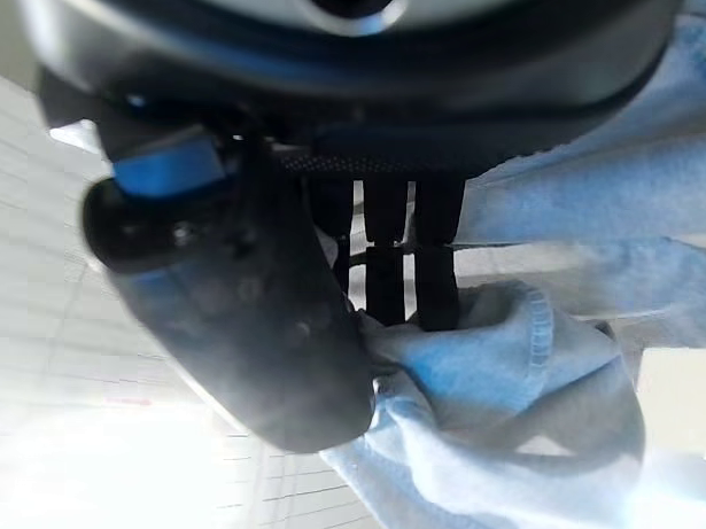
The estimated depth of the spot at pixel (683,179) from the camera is 10.5 cm.
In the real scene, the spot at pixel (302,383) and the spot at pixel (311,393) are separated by 0.4 cm, point to point.
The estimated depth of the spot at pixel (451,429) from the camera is 8.9 cm.
